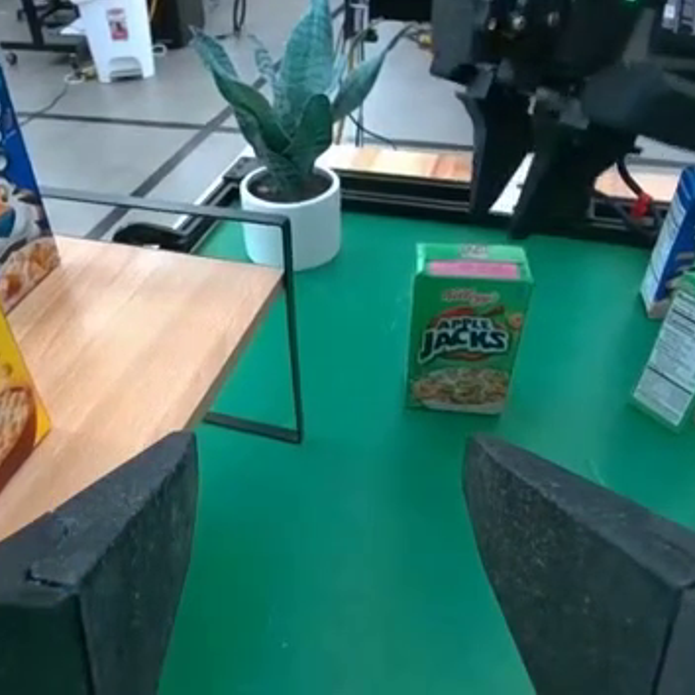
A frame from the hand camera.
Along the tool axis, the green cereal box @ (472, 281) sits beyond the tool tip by 298 millimeters.
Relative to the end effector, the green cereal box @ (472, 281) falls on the right.
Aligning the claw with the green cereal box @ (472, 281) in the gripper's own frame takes 114 millimeters right and 43 millimeters down.
